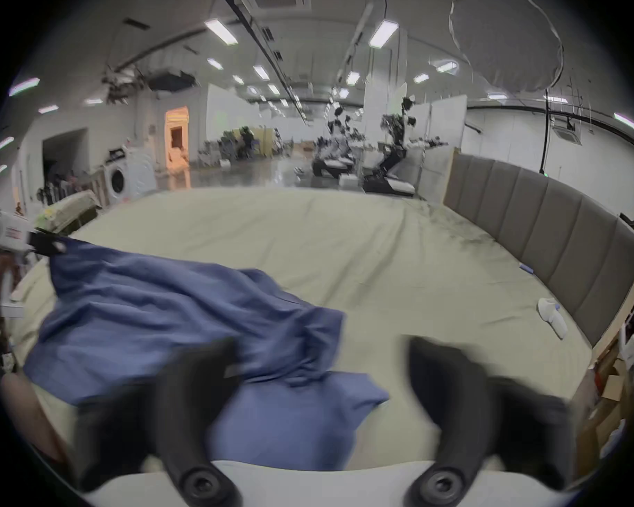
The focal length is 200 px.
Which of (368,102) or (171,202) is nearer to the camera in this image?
(171,202)

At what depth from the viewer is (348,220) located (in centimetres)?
63.2

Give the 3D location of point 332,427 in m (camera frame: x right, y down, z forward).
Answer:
(0.013, 0.167, 0.140)

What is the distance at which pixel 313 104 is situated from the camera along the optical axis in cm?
642.0

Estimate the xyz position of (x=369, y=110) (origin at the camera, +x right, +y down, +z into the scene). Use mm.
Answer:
(1572, -4349, 4843)

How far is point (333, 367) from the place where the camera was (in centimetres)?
21.1

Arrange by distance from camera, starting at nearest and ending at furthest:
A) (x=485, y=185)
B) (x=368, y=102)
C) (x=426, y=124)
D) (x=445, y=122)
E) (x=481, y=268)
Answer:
(x=481, y=268) → (x=485, y=185) → (x=445, y=122) → (x=426, y=124) → (x=368, y=102)

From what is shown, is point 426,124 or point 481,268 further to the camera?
point 426,124

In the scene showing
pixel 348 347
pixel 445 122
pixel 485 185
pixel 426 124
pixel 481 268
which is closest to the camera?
pixel 348 347

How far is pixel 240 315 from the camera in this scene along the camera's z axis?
0.751ft

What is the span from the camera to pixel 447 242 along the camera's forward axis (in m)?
0.55

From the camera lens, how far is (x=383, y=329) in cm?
26.5

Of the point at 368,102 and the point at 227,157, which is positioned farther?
the point at 227,157

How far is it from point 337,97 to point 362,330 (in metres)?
8.92

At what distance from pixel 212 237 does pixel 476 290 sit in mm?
658

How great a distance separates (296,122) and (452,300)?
8.19 meters

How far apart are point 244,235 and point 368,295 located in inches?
13.47

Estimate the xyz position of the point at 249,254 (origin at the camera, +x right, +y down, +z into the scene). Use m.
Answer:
(-0.147, 0.001, 0.412)

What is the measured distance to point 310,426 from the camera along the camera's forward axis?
0.461 feet

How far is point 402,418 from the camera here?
0.15 m

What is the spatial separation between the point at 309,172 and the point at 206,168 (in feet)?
11.54

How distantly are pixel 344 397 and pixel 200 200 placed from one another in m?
0.89

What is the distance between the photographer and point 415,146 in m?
2.03
